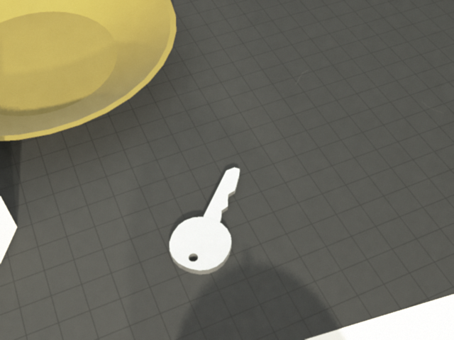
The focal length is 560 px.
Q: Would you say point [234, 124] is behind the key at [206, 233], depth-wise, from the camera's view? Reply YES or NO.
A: YES
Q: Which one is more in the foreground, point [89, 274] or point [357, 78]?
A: point [89, 274]
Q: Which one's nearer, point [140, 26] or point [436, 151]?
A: point [436, 151]
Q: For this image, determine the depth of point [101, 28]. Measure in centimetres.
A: 32.0
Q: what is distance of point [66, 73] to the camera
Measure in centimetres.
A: 29.7
